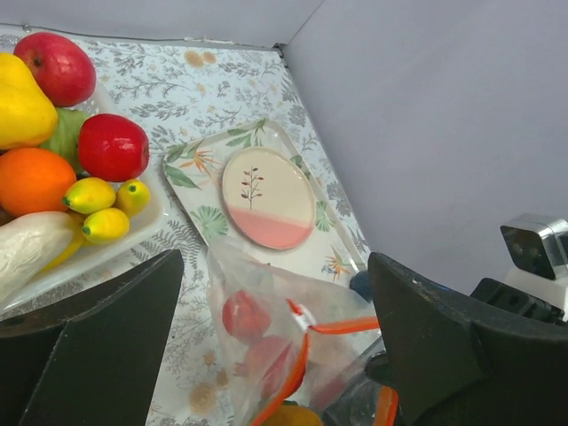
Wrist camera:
Along the viewing direction, how far away is the pink-and-cream plate at <267, 196> (inches)? Roughly is fine. Return JSON.
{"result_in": 26}

Under 10 inches from the camera, the leaf-patterned tray at <192, 173>? Return JSON.
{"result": false}

Estimate the distance from the camera to the spot at pixel <555, 196>. Report lengths in inches. Roughly is fine. Return JSON.
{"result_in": 23}

How far is the spot at pixel <376, 300> away from the leaf-patterned tray at <192, 173> (inches)? Roughly is fine. Return JSON.
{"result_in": 20}

The spot at pixel <279, 22> is how far from the camera (inches)? Roughly is fine. Return JSON.
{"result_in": 31}

